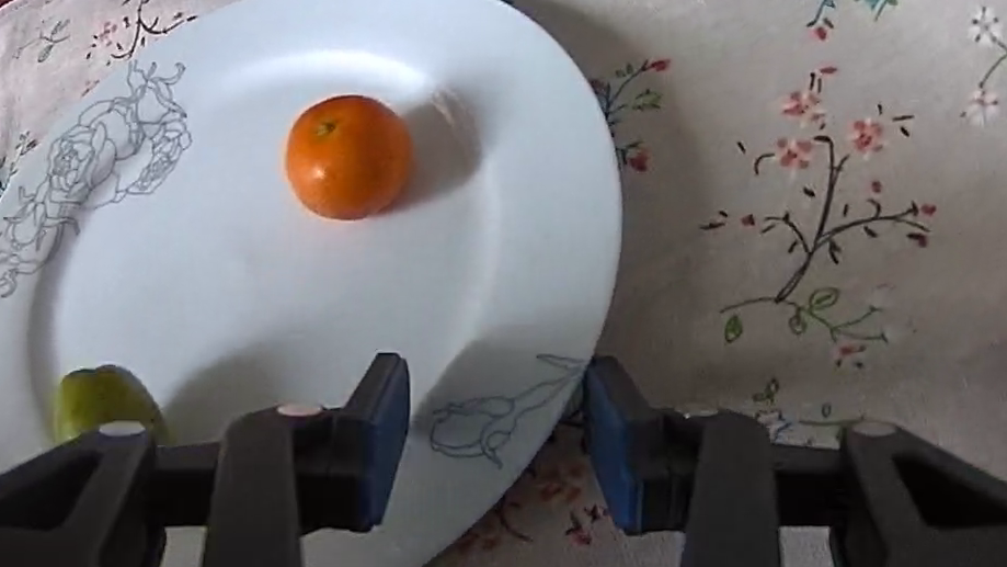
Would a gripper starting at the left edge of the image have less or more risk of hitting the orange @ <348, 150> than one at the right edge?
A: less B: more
B
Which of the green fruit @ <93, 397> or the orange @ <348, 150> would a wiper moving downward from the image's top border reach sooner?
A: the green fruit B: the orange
B
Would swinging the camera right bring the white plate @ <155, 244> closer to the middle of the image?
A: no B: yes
A
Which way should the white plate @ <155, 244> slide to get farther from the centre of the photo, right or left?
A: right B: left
B
